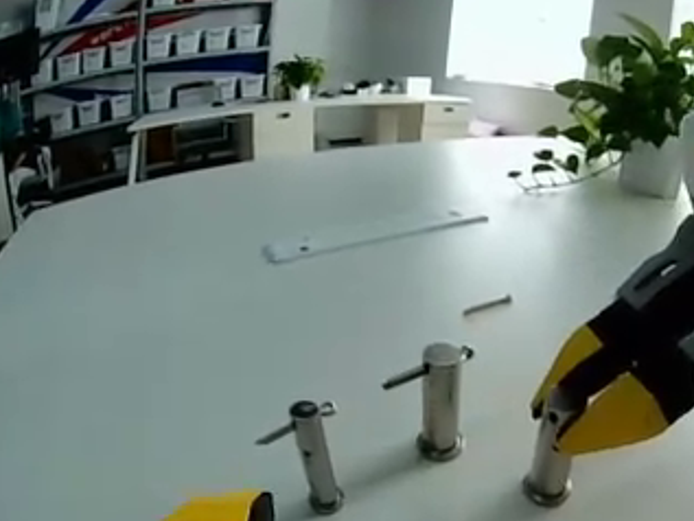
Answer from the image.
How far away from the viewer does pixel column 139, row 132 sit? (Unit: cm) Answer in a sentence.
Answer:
Pixel column 139, row 132 sits about 278.1 centimetres away.
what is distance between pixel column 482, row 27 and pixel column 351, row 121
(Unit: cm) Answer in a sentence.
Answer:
The distance is about 164.0 centimetres.
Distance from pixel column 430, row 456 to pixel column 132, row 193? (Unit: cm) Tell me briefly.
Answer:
roughly 84.1 centimetres
